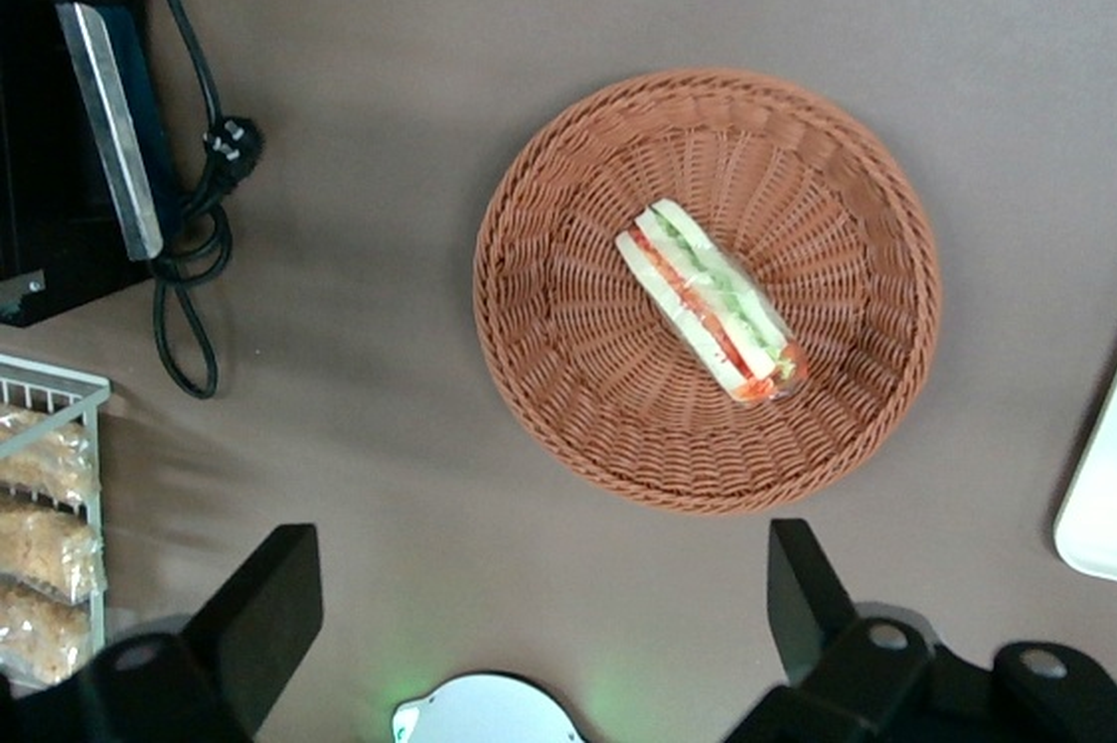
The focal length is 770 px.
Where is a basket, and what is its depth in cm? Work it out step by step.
Location: (780, 175)
Opposite edges: (476, 292), (939, 292)
Size in the image = 939 - 476 = 463 px
Real size ≈ 29.1 cm
Distance from the camera = focal length × real size / size in the image = 770 × 29.1 / 463 = 48.4 cm
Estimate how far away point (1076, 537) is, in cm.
55.3
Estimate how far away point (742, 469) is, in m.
0.535
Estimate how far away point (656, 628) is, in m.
0.630
